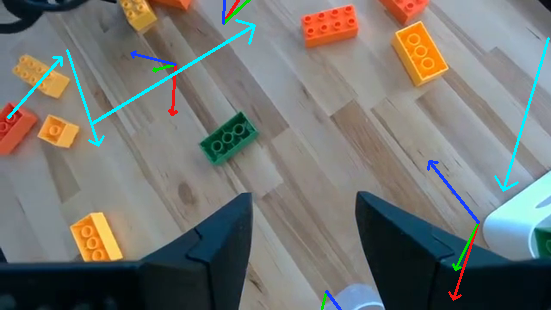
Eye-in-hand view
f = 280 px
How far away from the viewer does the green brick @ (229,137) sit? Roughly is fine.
Roughly 0.33 meters from the viewpoint.

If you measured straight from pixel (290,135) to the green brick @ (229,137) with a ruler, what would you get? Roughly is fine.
approx 0.07 meters

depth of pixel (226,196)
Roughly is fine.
Depth: 0.34 meters.

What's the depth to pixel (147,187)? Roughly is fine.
About 0.35 meters.

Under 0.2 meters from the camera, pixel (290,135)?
no

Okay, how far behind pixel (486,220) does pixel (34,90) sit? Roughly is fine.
Looks like 0.09 meters.

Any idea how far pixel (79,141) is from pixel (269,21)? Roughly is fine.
roughly 0.30 meters

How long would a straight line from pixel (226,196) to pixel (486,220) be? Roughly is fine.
0.29 meters

